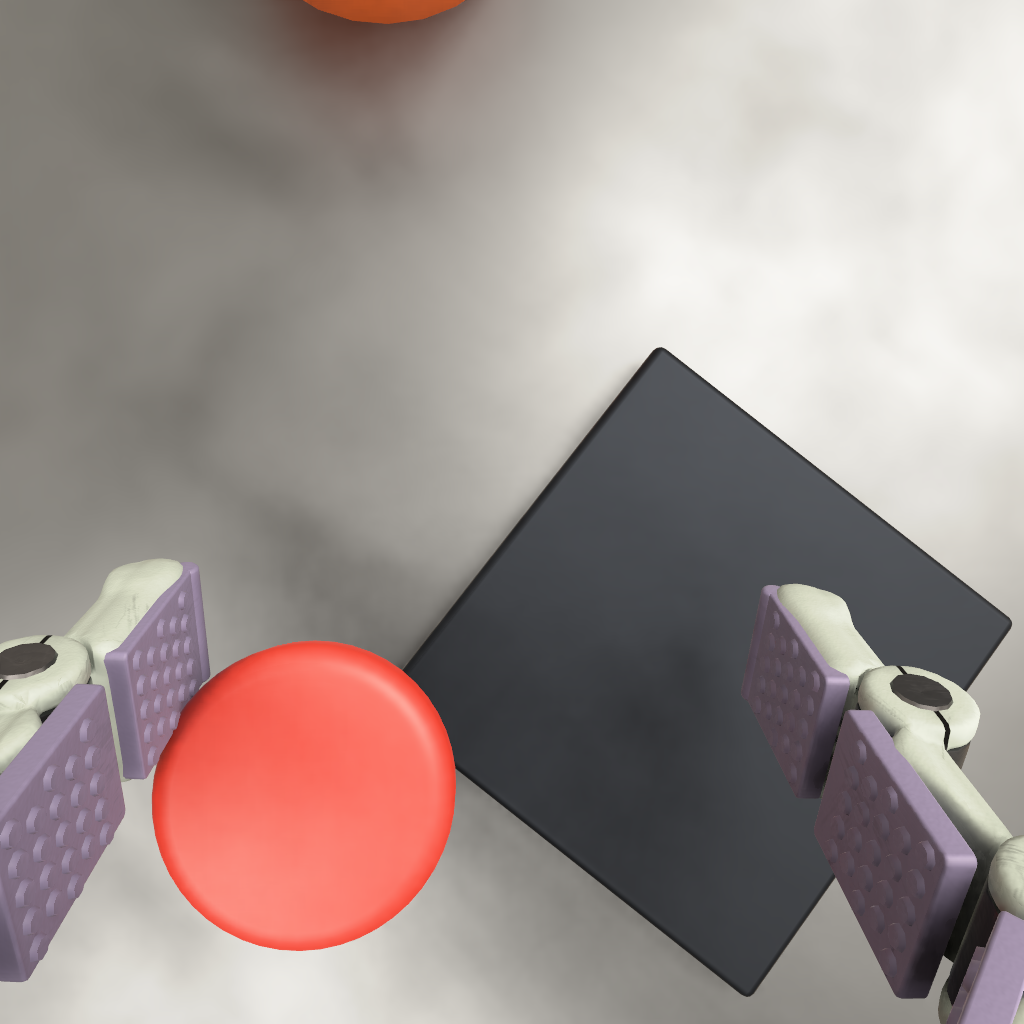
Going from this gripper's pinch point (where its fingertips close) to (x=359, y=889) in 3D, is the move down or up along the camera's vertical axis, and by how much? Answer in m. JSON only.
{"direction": "down", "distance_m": 0.036}

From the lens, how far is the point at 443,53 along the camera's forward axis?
0.195m

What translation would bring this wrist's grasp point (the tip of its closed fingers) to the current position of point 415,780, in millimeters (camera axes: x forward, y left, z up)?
(-8, 10, -20)

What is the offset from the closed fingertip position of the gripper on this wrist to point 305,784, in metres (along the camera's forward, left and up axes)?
(-0.009, 0.027, -0.020)

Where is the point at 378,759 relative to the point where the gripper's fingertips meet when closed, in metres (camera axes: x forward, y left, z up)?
(-0.008, 0.016, -0.016)

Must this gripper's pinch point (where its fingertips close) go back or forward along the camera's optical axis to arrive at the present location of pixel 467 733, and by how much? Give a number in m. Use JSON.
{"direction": "forward", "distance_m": 0.035}

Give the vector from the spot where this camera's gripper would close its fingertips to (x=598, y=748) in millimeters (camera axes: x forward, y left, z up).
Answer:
(36, -23, -27)

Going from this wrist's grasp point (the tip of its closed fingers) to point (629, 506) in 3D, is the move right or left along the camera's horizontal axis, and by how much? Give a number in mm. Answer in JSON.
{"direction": "right", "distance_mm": 31}

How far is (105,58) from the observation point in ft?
0.626

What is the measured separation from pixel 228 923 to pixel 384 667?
4.5 centimetres

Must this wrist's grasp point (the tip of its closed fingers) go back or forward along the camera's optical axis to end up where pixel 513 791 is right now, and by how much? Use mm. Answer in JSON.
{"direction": "forward", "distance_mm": 34}

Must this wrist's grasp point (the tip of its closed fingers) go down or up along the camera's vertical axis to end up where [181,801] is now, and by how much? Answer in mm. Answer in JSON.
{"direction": "down", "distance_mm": 22}

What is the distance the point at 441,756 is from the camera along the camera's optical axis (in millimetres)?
131

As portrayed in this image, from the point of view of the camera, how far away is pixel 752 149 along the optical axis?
0.646 ft

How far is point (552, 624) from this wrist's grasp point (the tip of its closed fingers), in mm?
40

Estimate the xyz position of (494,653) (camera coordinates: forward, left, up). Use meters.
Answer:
(0.175, 0.004, -0.030)

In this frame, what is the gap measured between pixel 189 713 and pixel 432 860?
45 millimetres

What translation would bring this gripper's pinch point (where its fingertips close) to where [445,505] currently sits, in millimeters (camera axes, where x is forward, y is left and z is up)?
(48, 10, 24)

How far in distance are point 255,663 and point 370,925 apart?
4.4 centimetres

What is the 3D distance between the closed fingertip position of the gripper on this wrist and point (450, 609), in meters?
0.039
